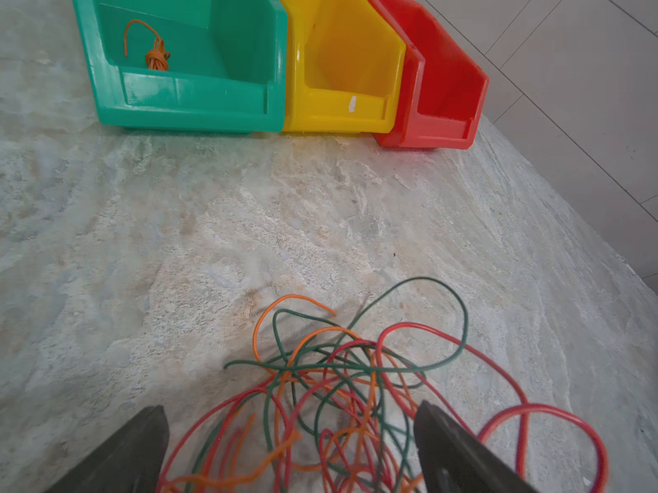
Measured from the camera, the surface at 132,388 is 112 millimeters away.
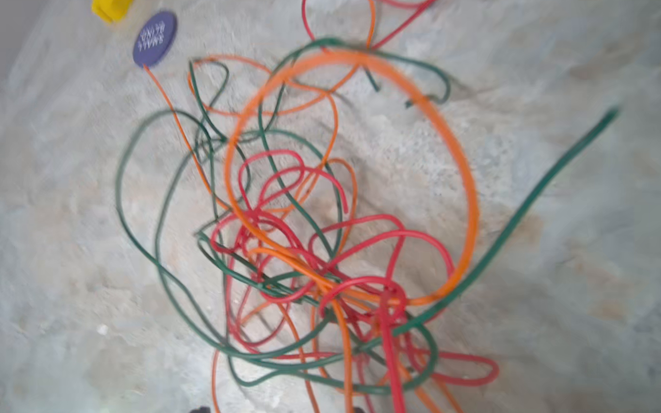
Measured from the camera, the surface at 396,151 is 164 millimeters away.
